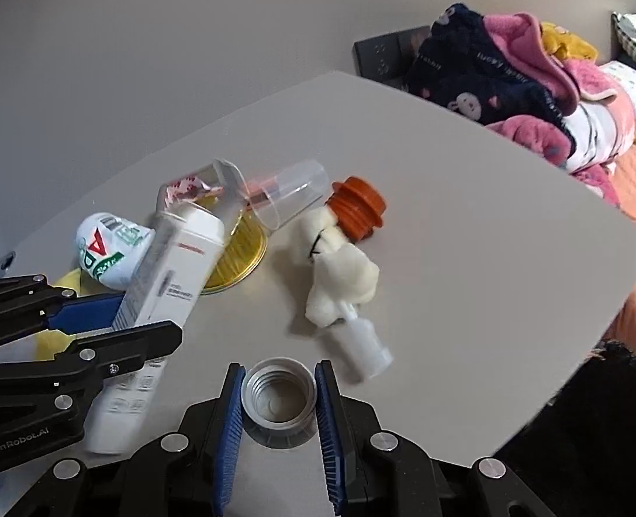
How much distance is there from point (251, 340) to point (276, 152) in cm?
22.4

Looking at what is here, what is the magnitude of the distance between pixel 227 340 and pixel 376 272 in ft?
0.34

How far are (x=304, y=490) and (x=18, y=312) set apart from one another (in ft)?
0.56

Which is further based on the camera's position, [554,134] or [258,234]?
[554,134]

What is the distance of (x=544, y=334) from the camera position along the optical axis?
181mm

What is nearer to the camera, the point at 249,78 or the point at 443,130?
the point at 443,130

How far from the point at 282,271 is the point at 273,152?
17.3 cm

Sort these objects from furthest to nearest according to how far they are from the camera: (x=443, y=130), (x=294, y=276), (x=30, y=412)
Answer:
(x=443, y=130) → (x=294, y=276) → (x=30, y=412)

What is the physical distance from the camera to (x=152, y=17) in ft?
1.12

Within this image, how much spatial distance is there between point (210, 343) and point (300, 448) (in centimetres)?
9.5

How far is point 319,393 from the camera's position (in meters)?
0.10

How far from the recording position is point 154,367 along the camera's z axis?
0.16 metres

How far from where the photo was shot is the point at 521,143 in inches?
14.38

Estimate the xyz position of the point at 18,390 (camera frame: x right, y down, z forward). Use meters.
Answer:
(-0.111, 0.048, 0.092)

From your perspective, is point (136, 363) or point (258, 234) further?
point (258, 234)

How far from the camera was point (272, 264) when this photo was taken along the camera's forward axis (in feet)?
0.86

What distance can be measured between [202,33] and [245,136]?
0.16m

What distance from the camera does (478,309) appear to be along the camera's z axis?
203 millimetres

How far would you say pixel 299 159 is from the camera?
354 mm

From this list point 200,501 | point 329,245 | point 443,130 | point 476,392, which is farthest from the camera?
point 443,130

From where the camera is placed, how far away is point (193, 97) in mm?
440

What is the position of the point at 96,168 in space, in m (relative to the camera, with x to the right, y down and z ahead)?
(-0.302, -0.132, 0.419)

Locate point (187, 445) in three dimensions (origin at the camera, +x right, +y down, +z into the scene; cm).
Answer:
(-2.9, 4.3, 7.0)
